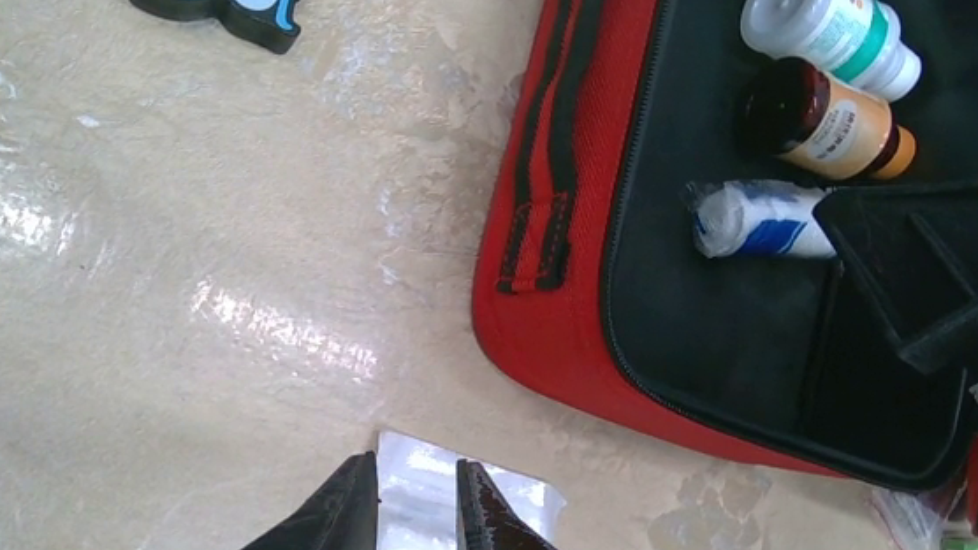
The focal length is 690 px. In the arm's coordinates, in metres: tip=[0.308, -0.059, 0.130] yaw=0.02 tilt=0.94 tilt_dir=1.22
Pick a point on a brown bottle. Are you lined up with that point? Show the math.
Brown bottle: at (825, 127)
Where the gripper would land, going straight down: (283, 426)
Gap right in the image ≈ 0.236 m
Gap up in the image ≈ 0.134 m
Image right, in the arm's axes = (cos(yaw), sin(yaw)) = (cos(0.02), sin(0.02)) = (1.000, 0.020)
Image up, in the arm's axes = (-sin(yaw), cos(yaw)) = (-0.020, 1.000)
Move = gap right * image right + gap up * image up = 0.236 * (1.000, 0.020) + 0.134 * (-0.020, 1.000) = (0.233, 0.139) m
Target = tip + move = (0.308, -0.059) + (0.233, 0.139) = (0.541, 0.080) m
Length of the move = sqrt(0.233^2 + 0.139^2) = 0.271 m
Lined up (within 0.02 m)? 0.271 >= 0.02, so no
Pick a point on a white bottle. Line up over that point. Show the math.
White bottle: at (806, 13)
Where the gripper would land, going straight down: (283, 426)
Gap right in the image ≈ 0.225 m
Gap up in the image ≈ 0.186 m
Image right, in the arm's axes = (cos(yaw), sin(yaw)) = (cos(0.02), sin(0.02)) = (1.000, 0.020)
Image up, in the arm's axes = (-sin(yaw), cos(yaw)) = (-0.020, 1.000)
Move = gap right * image right + gap up * image up = 0.225 * (1.000, 0.020) + 0.186 * (-0.020, 1.000) = (0.221, 0.191) m
Target = tip + move = (0.308, -0.059) + (0.221, 0.191) = (0.529, 0.132) m
Length of the move = sqrt(0.221^2 + 0.191^2) = 0.292 m
Lined up already (within 0.02 m)? 0.292 >= 0.02, so no
